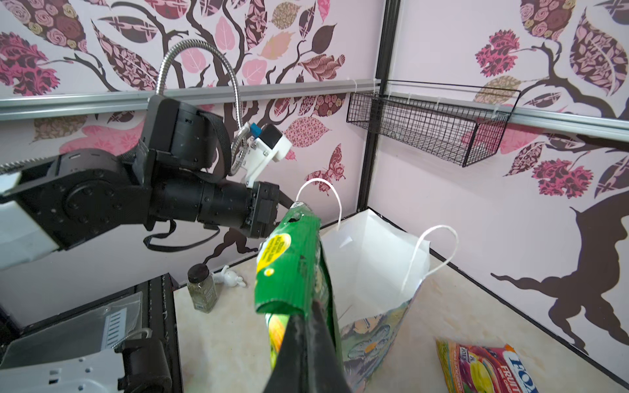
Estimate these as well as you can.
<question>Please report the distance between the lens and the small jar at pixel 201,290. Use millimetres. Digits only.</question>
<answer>487</answer>
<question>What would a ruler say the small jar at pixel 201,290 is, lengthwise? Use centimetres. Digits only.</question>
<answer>11.5</answer>
